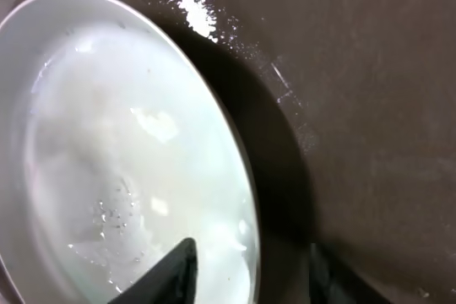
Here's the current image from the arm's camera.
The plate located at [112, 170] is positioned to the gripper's left.
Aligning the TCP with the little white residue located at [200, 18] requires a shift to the left.
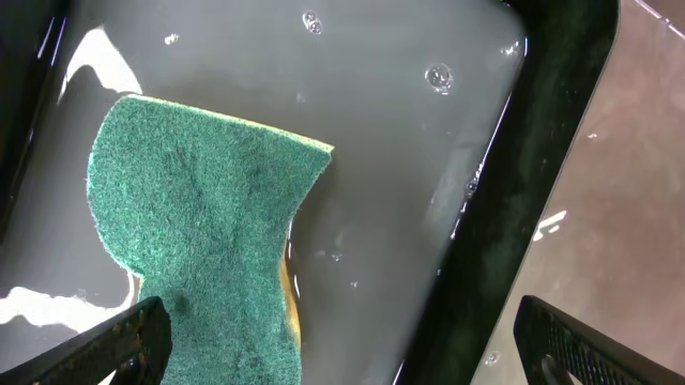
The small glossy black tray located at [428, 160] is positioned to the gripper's right.
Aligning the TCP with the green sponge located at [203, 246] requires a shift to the left.
